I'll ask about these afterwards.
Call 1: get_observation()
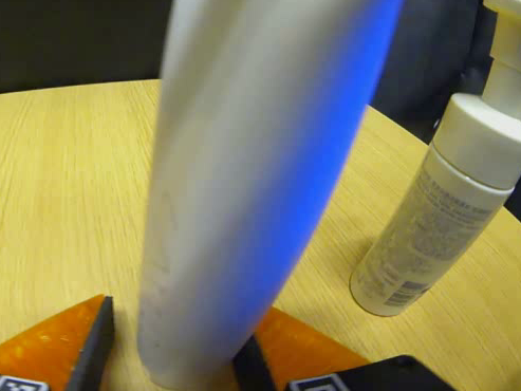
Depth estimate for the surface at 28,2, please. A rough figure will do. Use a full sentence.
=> From where the picture was taken, the surface at 28,2 is about 229 millimetres away.
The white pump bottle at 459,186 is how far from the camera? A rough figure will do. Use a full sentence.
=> The estimated depth of the white pump bottle at 459,186 from the camera is 114 millimetres.
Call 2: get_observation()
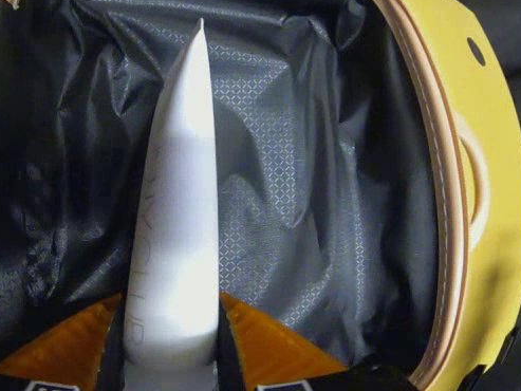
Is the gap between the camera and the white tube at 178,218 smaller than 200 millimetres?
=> Yes
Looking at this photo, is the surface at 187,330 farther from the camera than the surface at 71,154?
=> No
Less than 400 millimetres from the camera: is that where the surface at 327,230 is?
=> Yes
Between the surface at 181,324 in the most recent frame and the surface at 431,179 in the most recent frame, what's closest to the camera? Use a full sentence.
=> The surface at 181,324 in the most recent frame and the surface at 431,179 in the most recent frame differ in depth, and the closer of them is the surface at 181,324 in the most recent frame.
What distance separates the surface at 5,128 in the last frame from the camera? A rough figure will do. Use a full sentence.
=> The depth at the surface at 5,128 in the last frame is 88 millimetres.
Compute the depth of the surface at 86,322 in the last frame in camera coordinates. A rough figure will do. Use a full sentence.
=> The estimated depth of the surface at 86,322 in the last frame from the camera is 104 millimetres.
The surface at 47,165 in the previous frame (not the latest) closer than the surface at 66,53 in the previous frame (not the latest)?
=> Yes
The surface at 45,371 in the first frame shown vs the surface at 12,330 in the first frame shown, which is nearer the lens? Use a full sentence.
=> Comparing the surface at 45,371 in the first frame shown and the surface at 12,330 in the first frame shown, the smaller distance from the camera belongs to the surface at 45,371 in the first frame shown.
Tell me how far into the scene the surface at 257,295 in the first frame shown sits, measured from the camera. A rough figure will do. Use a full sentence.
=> The camera is separated from the surface at 257,295 in the first frame shown by 79 millimetres.
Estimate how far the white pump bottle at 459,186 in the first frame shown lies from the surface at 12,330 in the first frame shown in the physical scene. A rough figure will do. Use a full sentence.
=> The straight-line distance between the surface at 12,330 in the first frame shown and the white pump bottle at 459,186 in the first frame shown is 197 millimetres.
